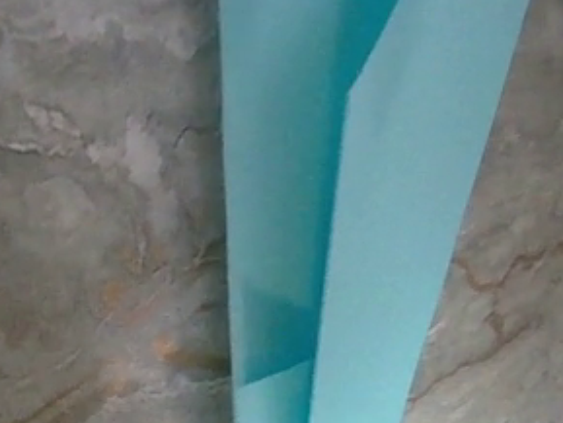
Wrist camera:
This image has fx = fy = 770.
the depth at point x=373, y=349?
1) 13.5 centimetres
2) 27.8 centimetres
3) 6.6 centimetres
1) 13.5 centimetres
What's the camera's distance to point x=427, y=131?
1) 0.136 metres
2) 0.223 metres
1) 0.136 metres
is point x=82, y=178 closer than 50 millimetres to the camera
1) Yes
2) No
2) No
